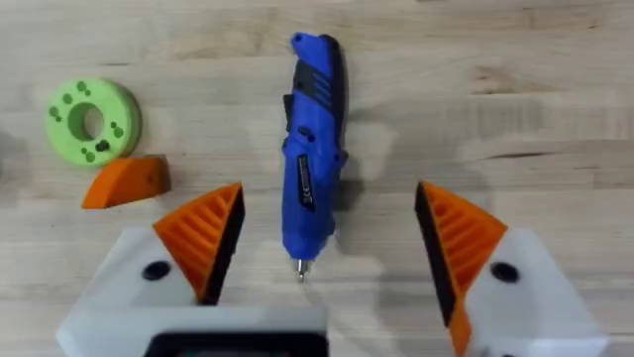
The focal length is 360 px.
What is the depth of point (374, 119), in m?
0.351
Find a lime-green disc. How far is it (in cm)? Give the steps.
Location: (86, 93)
Edge pixels: (46, 122), (140, 122)
Apparent size = 140 - 46 = 94 px
Real size ≈ 9.1 cm
Distance from the camera = focal length · real size / apparent size = 360 · 9.1 / 94 = 34.9 cm
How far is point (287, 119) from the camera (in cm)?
33.2
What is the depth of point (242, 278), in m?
0.373
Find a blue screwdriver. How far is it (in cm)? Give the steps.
Location: (315, 103)
Edge pixels: (315, 36), (315, 259)
Apparent size = 259 - 36 = 223 px
Real size ≈ 19.9 cm
Distance from the camera = focal length · real size / apparent size = 360 · 19.9 / 223 = 32.1 cm
